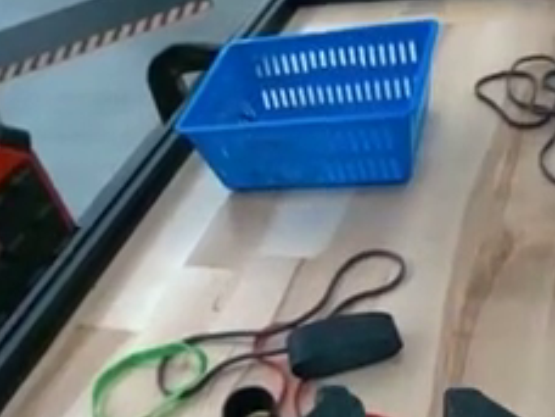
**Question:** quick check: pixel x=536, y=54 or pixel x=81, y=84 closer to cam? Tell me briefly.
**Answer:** Comparing pixel x=536, y=54 and pixel x=81, y=84, the smaller distance from the camera belongs to pixel x=536, y=54.

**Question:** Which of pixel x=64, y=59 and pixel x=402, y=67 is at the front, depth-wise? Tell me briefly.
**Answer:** Between pixel x=64, y=59 and pixel x=402, y=67, the one more in the foreground is pixel x=402, y=67.

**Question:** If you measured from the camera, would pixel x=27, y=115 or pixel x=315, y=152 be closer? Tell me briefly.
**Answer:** Of pixel x=27, y=115 and pixel x=315, y=152, the shallower in depth is pixel x=315, y=152.

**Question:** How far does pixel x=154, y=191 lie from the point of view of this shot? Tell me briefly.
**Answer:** Relative to the camera, pixel x=154, y=191 sits at a depth of 548 mm.

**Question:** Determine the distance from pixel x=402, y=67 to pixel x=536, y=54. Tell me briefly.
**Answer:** Measured point to point, pixel x=402, y=67 and pixel x=536, y=54 are 102 mm apart.

